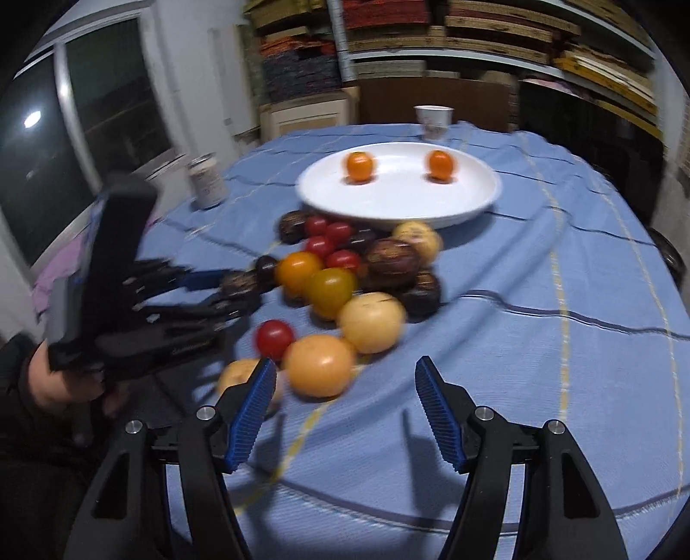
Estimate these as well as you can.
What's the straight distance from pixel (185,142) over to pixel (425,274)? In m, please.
1.590 m

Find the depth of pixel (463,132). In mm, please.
531 mm

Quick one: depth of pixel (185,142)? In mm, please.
1123 mm

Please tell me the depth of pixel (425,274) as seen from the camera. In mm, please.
191 mm

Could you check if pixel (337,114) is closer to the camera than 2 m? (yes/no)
Yes

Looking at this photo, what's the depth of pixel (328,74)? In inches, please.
46.8 in

